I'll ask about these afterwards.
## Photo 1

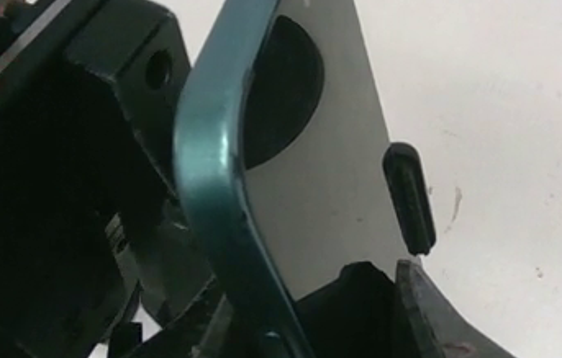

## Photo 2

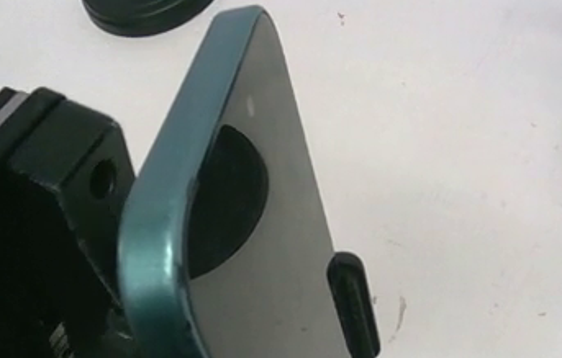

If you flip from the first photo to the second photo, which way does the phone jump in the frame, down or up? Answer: Down.
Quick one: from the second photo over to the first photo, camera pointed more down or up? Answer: Down.
